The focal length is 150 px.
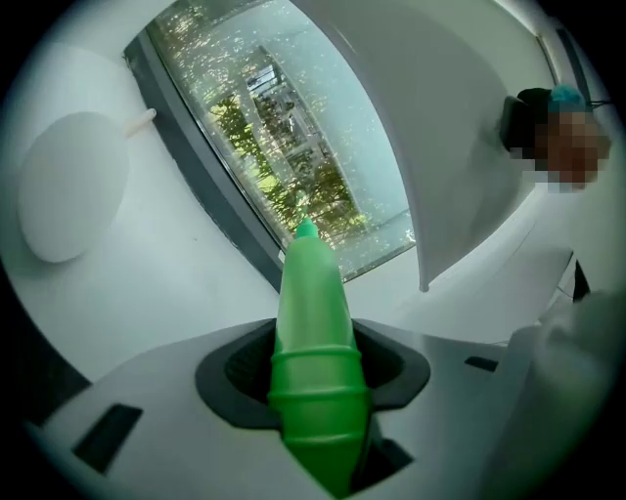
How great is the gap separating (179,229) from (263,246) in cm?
15.7

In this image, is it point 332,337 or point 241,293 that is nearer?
point 332,337

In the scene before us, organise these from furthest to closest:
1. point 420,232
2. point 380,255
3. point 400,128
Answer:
point 380,255, point 420,232, point 400,128

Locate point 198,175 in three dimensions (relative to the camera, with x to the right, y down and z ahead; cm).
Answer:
(-20.7, -13.5, 21.2)

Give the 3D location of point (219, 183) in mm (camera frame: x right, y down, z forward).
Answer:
(-173, -124, 237)

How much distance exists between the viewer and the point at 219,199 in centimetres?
23.8

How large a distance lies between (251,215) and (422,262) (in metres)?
0.353

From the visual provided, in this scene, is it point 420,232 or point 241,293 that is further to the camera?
point 241,293

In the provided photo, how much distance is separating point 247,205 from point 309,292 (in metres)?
0.285

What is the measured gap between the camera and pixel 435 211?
0.614ft

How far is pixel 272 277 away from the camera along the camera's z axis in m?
0.326

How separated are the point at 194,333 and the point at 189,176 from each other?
0.857 ft

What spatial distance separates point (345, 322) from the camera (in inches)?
3.65

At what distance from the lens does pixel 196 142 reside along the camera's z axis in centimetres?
20.0

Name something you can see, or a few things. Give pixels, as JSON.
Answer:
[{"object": "window", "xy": [294, 167]}]

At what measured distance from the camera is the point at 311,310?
0.310ft

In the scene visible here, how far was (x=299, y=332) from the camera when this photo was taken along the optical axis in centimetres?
8.5

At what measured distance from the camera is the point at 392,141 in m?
0.144
